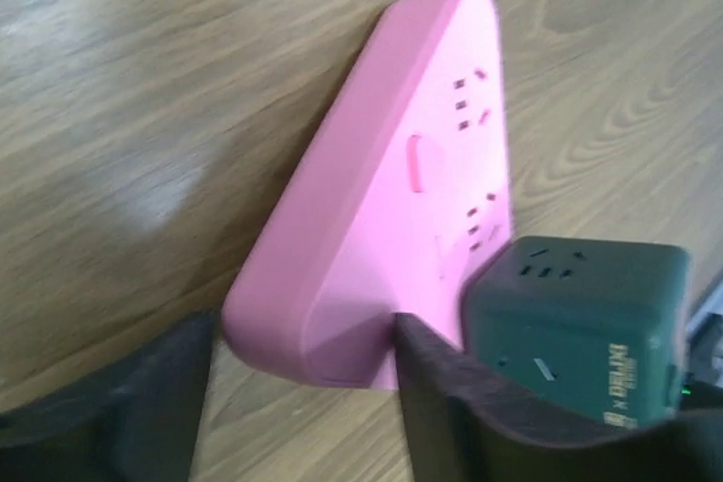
required lateral move for the charger: right
